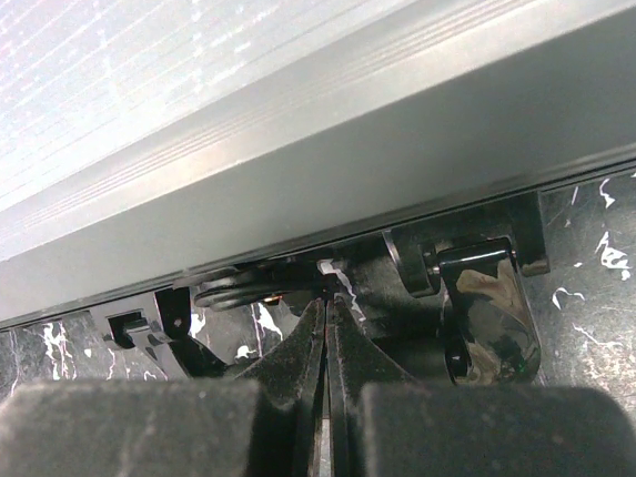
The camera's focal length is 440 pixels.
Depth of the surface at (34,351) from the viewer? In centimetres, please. roughly 26.6 cm
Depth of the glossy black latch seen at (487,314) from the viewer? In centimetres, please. roughly 10.7 cm
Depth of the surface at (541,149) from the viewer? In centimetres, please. roughly 4.9 cm
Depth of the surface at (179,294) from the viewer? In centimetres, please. roughly 15.4 cm
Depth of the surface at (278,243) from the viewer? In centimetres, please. roughly 7.0 cm
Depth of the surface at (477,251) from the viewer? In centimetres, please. roughly 10.0 cm
